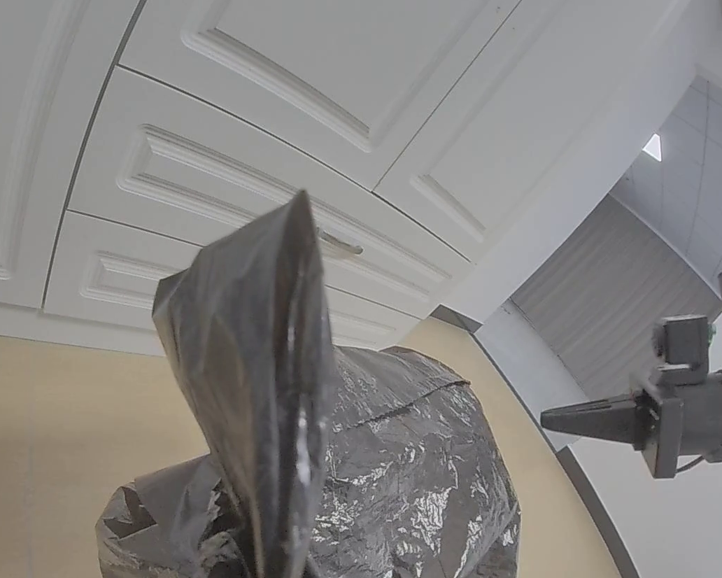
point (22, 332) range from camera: 40 cm
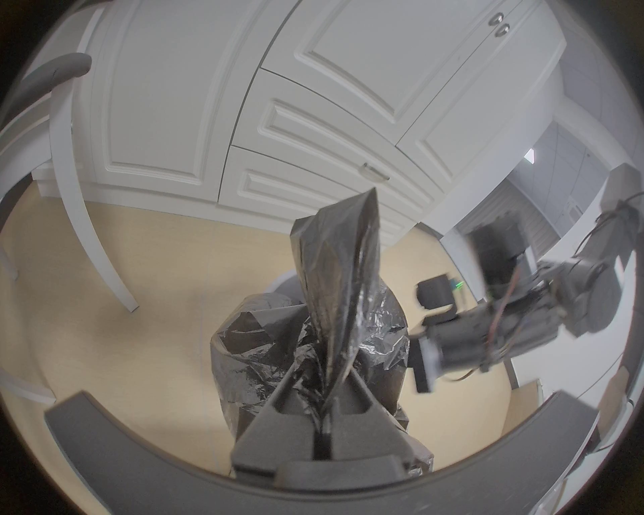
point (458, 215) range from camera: 178 cm
